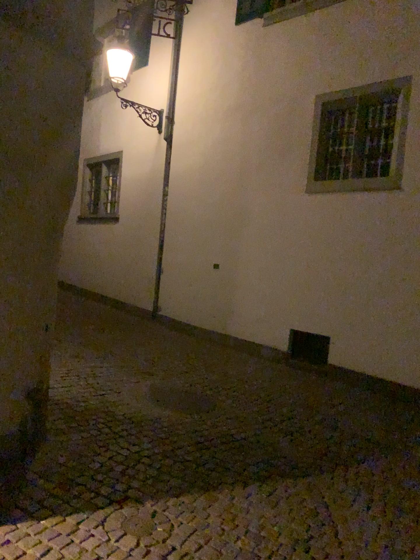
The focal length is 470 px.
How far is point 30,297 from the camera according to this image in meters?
3.15

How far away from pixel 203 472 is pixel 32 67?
9.63 feet

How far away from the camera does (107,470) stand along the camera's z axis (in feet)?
10.3

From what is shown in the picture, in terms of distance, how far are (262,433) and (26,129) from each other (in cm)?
307

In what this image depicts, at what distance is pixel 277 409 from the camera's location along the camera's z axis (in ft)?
15.6

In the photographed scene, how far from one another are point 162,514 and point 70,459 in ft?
2.78

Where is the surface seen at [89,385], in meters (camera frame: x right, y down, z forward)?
(-1.20, 1.11, 4.66)

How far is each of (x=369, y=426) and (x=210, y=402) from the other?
1564 millimetres

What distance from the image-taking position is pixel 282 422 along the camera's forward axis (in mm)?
4422

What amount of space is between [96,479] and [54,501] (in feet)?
1.10

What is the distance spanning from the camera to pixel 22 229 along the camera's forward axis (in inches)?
120

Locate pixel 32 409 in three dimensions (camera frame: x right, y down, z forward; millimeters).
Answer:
(-1222, 937, 3223)

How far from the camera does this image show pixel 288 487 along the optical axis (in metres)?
3.20

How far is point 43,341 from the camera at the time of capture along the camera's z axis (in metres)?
3.25

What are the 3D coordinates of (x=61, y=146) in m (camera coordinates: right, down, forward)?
(-1.03, -0.88, 3.23)

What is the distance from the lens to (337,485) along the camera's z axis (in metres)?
3.32

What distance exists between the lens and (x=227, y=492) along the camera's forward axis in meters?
3.05
